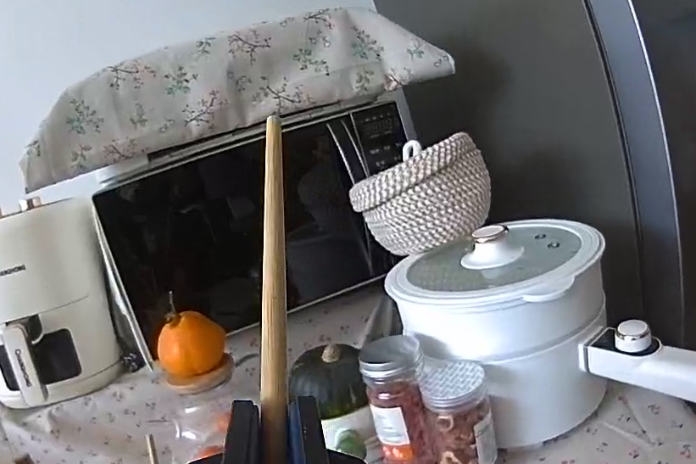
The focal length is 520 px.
Does the part of the white pot at (x=510, y=299) lie within pixel columns width / 2 to width?
1: no
2: yes
Answer:
2
Would turning the camera to the left make the squash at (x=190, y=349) drift toward the edge of the frame?
1: no
2: yes
Answer:
1
Want the squash farther from the image centre? Push it from which side, right or left?
1: right
2: left
Answer:
1
